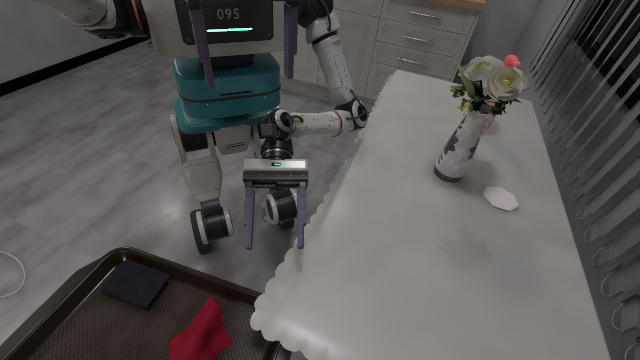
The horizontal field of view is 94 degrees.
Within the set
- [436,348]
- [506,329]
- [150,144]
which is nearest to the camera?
[436,348]

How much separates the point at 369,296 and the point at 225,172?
4.762ft

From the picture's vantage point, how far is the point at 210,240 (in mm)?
1050

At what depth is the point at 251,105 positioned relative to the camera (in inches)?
32.66

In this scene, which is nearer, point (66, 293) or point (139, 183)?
point (66, 293)

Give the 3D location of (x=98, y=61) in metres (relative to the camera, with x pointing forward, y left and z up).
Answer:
(2.736, 2.029, 1.085)

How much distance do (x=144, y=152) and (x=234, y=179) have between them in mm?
634

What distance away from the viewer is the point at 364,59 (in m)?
2.175

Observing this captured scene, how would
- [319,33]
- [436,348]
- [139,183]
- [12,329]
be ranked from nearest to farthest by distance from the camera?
[436,348] → [319,33] → [12,329] → [139,183]

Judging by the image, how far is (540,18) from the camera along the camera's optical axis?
196.6 centimetres

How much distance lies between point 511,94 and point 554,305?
427mm

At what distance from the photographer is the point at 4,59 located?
2161mm

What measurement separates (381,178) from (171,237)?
44.99 inches

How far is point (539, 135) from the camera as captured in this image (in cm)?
105.1

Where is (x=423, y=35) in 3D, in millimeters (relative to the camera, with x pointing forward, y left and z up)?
(1948, -675, 942)

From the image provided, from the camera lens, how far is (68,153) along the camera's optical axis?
1829 mm

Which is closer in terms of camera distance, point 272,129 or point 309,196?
point 272,129

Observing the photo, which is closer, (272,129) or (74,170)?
(272,129)

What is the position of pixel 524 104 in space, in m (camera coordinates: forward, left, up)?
(1.216, -0.832, 0.307)

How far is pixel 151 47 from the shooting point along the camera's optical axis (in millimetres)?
3020

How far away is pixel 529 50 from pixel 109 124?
2.885 m

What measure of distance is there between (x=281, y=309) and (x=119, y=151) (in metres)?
1.845

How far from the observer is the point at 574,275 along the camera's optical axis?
0.643 metres
